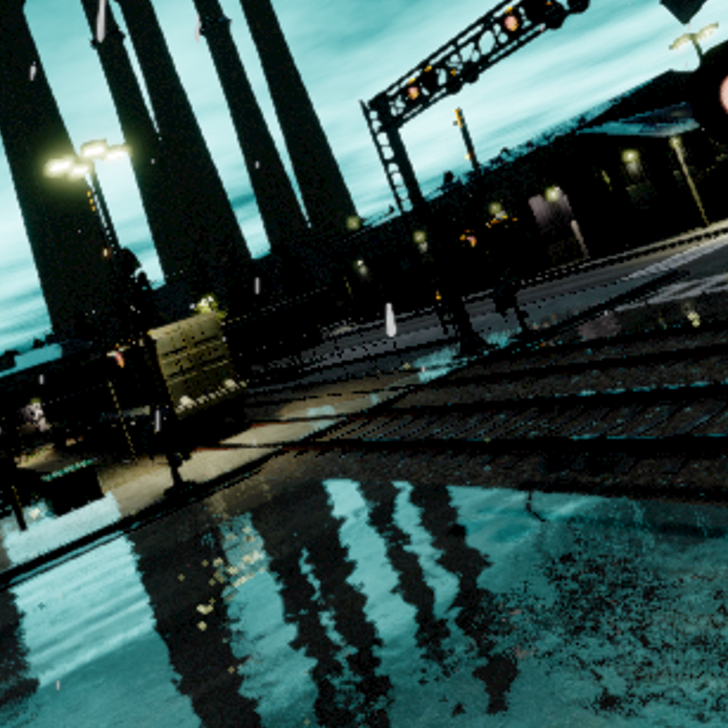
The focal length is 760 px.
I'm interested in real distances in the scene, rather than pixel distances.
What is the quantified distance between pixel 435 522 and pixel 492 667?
4094 millimetres

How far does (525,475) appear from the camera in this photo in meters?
11.6

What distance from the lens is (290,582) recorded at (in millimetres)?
10616

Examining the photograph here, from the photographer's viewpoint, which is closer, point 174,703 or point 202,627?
point 174,703

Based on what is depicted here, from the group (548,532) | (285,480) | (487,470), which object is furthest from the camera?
(285,480)

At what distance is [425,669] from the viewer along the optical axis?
7.30 m

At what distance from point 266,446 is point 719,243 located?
25422 mm

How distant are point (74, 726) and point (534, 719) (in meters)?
5.03

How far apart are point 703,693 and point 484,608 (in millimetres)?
2515

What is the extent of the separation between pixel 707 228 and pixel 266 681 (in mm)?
41322

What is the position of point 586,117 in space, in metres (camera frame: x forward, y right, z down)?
(52.50, 15.11, -17.23)

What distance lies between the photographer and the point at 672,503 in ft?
30.0

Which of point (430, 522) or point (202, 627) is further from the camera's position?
point (430, 522)

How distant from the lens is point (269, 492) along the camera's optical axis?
16417mm

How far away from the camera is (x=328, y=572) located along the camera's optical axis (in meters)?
10.5

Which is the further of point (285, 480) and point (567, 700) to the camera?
point (285, 480)

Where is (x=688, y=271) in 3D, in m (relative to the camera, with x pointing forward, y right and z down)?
(28.79, 11.53, -3.56)

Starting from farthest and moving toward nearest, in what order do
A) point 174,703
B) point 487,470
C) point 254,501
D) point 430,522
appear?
1. point 254,501
2. point 487,470
3. point 430,522
4. point 174,703

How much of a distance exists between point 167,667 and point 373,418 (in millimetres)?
11050

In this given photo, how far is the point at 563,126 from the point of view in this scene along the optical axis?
56562 millimetres

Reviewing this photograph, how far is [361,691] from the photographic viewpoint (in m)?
7.28

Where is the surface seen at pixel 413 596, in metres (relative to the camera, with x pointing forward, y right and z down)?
(8.91, 0.47, 2.47)

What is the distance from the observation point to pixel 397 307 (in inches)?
2667
